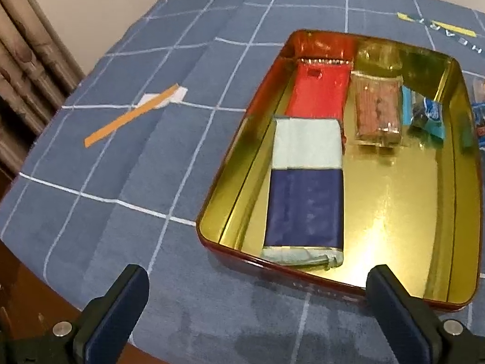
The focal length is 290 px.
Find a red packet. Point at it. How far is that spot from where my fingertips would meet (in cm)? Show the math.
Where the fingertips would meet: pixel (257, 263), depth ≈ 13.1 cm
Red packet: pixel (319, 92), depth ≈ 26.0 cm
Forward = object depth - fingertip depth = 26.0 - 13.1 = 12.9 cm
Right of the fingertips ≈ 6.0 cm
Down from the fingertips ≈ -12.6 cm
Total distance = √(forward² + right² + down²) = √(12.9² + 6.0² + (-12.6)²) = 19.0 cm
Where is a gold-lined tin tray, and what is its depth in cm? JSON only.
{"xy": [413, 198], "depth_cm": 20.8}
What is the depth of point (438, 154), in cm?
22.2
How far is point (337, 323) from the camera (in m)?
0.17
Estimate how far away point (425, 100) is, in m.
0.22
